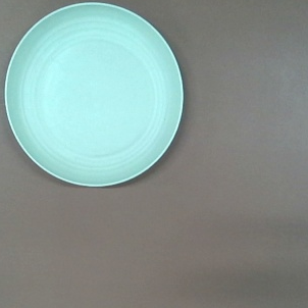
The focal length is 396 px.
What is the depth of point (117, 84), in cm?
51.4
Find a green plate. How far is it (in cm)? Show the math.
Location: (96, 94)
Endpoints: (72, 183), (116, 6)
Apparent size = √((116 − 72)² + (183 − 6)²) = 182 px
Physical size ≈ 22.6 cm
Depth = focal length × physical size ÷ apparent size = 396 × 22.6 ÷ 182 = 49.2 cm
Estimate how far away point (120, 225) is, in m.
0.555
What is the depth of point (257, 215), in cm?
55.1
